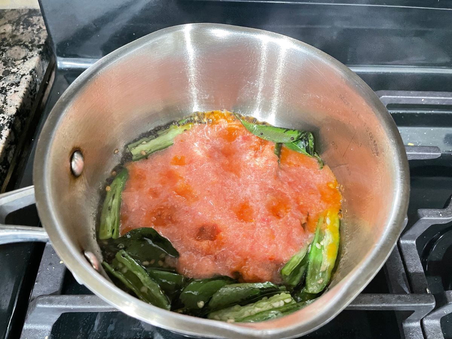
The depth of the green chili pepper at pixel (251,308) is 11 in.
The camera is separated from the point at (378,110) by 12 in.
From the look of it, the point at (209,102) is 15 in from the camera.
In this image, the depth of the point at (339,38) is roughly 15 in.
Relative to the camera, the point at (399,254) sits at a depth of 12 in.
